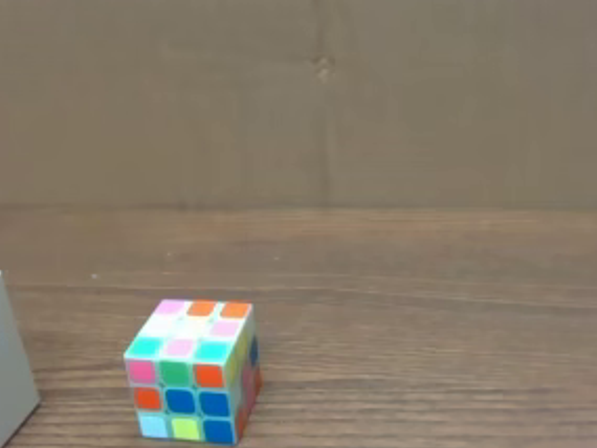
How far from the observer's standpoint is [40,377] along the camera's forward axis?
0.433 meters

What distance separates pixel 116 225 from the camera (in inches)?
25.26

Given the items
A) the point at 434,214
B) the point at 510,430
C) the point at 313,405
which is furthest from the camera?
the point at 434,214

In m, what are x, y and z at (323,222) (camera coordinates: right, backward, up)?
(0.022, -0.612, 0.001)

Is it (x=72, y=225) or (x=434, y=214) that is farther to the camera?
(x=72, y=225)

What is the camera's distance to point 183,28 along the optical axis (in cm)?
59.2

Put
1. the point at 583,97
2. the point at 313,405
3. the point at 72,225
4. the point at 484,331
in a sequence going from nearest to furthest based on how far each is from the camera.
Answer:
the point at 313,405 → the point at 484,331 → the point at 583,97 → the point at 72,225

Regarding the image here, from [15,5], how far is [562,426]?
558mm

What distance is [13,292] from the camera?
0.536 m

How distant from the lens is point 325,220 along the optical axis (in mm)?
612

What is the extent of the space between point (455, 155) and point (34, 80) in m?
0.397

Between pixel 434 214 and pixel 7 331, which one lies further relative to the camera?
pixel 434 214

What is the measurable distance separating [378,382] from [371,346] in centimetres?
3.7

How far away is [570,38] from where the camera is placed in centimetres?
53.9

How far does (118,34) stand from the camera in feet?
1.985

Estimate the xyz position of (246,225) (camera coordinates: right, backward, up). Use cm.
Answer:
(-4.8, -62.0, -0.1)

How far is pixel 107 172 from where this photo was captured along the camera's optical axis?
26.35 inches

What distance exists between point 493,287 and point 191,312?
22.7 cm

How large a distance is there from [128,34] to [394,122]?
0.815 feet

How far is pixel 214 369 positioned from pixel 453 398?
139 millimetres

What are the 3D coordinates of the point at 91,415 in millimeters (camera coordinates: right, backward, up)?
(-121, -395, -112)

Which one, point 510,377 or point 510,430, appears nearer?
point 510,430

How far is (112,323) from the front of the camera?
1.588 feet
